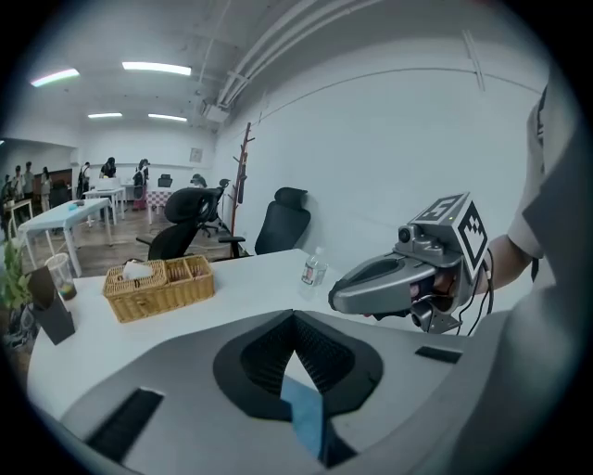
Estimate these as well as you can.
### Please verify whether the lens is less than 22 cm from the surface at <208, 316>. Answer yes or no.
No

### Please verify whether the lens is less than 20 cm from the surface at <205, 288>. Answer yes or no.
No

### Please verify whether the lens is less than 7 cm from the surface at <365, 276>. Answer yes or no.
No

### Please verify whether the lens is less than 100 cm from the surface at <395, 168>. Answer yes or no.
Yes

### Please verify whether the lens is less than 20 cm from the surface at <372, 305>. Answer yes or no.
Yes

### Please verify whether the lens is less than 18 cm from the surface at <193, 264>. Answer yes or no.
No

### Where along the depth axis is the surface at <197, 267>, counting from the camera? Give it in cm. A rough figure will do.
The surface at <197, 267> sits about 42 cm away.

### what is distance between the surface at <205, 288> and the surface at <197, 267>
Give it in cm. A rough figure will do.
About 12 cm.

